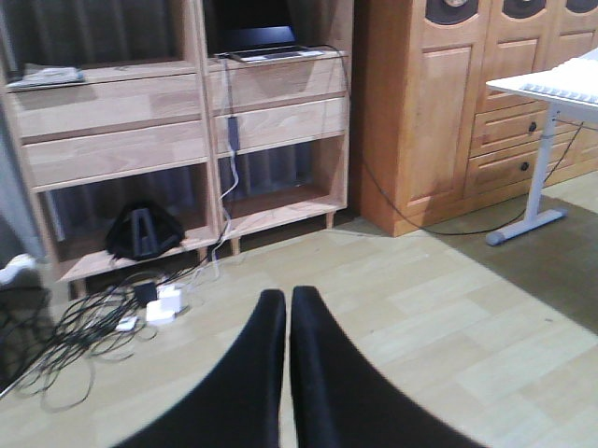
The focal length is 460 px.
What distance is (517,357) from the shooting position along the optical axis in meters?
1.357

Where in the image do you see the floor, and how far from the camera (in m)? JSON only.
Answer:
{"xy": [420, 318], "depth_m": 1.521}

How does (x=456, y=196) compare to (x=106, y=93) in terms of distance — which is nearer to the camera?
(x=106, y=93)

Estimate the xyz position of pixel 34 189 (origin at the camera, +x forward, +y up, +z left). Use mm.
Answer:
(1446, 47, 789)

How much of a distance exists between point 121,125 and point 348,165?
93.9cm

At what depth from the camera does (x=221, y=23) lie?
1700mm

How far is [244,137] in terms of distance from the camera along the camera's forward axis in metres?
1.677

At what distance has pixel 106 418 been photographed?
1216 mm

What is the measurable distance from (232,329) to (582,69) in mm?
1468

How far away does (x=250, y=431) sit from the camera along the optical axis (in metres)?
0.061

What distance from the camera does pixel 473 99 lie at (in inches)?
75.23

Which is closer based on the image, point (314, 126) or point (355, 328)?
point (355, 328)

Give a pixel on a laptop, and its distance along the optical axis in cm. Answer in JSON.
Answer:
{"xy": [254, 27], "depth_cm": 174.8}

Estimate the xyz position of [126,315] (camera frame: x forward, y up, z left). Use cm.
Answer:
(156.6, -37.4, 54.5)

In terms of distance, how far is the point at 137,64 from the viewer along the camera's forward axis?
1.611 m

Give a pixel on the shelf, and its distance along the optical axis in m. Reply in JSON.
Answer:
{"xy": [177, 121], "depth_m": 1.553}

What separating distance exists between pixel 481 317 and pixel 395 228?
1.849 feet

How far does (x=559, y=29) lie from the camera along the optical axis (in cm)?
200.7

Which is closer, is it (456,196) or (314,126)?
(314,126)

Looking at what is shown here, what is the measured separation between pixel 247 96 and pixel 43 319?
1.029 meters
